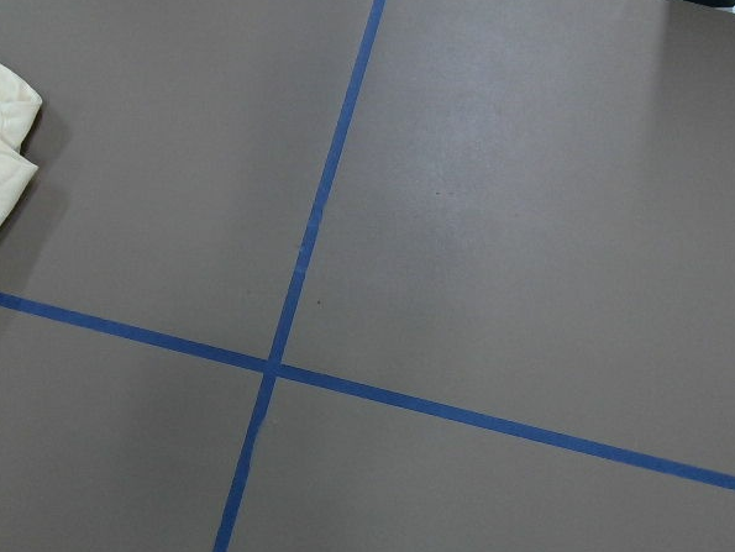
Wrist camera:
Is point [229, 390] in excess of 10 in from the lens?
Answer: Yes.
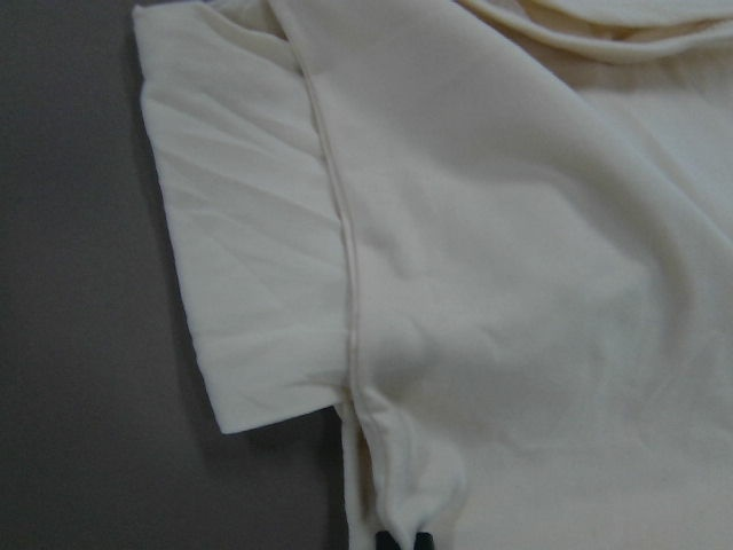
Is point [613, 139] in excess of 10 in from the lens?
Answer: No.
